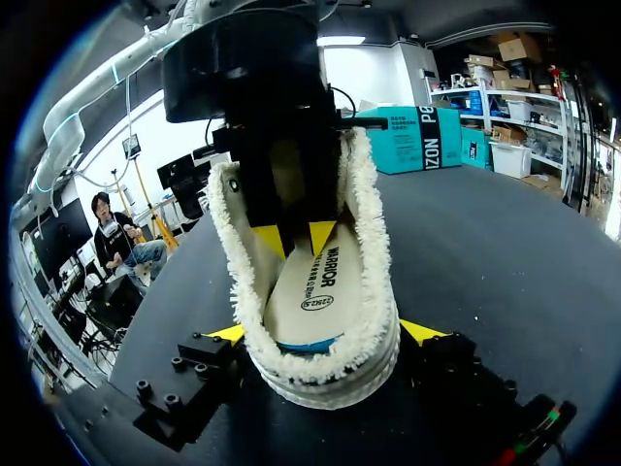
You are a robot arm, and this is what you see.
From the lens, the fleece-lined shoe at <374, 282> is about 7.2 centimeters away.
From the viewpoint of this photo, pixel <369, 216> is 9.2 centimeters away.
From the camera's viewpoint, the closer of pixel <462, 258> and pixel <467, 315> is pixel <467, 315>.
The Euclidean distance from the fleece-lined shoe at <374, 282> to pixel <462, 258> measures 11.8 centimeters.
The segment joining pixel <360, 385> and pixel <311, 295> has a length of 5.0 centimeters.
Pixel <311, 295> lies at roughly 10.0 centimeters from the camera.
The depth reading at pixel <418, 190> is 28.9 centimeters.
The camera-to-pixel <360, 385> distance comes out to 6.5 centimeters.
